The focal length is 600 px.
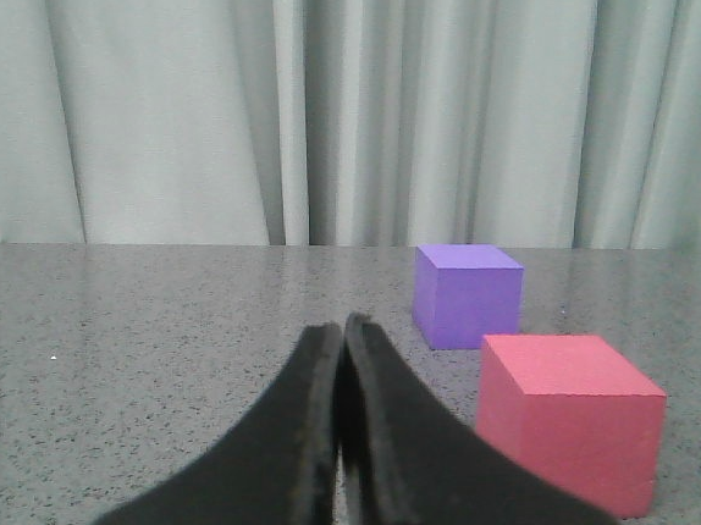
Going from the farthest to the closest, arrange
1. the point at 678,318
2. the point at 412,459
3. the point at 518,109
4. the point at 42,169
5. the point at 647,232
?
the point at 647,232 > the point at 518,109 > the point at 42,169 > the point at 678,318 > the point at 412,459

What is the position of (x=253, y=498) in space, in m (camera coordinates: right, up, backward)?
(-0.010, -0.024, -0.063)

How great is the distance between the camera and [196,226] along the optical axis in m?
0.662

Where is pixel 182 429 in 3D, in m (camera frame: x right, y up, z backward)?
(-0.088, -0.087, -0.319)

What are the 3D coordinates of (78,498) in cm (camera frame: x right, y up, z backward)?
(-11.8, -10.2, -26.6)

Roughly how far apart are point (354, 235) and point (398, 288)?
0.510 feet

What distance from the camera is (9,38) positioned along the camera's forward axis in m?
0.575

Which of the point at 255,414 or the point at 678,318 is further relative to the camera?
the point at 678,318

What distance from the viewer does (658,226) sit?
0.715 meters

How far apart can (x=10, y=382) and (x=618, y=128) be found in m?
0.632

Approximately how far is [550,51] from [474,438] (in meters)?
0.647

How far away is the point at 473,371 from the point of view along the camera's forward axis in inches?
15.47

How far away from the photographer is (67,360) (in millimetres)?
390

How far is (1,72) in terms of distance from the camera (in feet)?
1.915

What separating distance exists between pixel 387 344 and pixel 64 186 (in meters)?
0.614

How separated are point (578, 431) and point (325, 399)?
0.197 meters

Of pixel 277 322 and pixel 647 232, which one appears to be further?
pixel 647 232

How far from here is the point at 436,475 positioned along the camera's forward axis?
6.7 cm

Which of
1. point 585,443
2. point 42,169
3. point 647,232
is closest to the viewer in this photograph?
point 585,443

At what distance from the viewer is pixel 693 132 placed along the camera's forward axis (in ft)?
2.258

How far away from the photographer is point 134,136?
63.0 cm

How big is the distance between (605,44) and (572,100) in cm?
7.8

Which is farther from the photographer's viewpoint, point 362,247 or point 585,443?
point 362,247
